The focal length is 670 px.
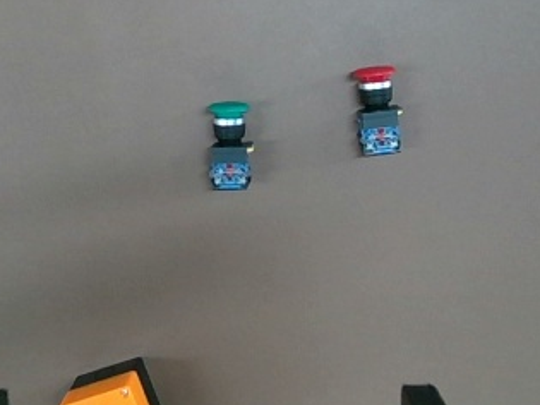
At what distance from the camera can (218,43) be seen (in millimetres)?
606

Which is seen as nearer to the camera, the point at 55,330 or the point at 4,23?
the point at 4,23

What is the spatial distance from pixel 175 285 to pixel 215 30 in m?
0.250

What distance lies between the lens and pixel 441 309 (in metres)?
0.661

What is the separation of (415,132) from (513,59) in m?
0.111

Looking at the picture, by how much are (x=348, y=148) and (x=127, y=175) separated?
0.212m

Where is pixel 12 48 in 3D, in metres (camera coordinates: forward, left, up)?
(0.606, 0.241, 0.144)

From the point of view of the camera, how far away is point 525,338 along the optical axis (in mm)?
667

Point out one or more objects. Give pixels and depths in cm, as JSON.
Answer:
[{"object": "red button", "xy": [378, 112], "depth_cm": 59.2}]

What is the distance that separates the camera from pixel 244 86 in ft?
2.016

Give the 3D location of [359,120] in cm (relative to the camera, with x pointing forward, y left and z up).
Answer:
(60.1, -8.1, 7.4)

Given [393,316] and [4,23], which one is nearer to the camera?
[4,23]

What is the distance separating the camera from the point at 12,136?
0.624m

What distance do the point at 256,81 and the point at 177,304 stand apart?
9.12 inches

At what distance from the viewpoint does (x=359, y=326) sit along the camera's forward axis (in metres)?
0.665

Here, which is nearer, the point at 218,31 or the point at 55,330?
the point at 218,31

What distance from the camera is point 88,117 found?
621 mm

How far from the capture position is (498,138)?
625mm
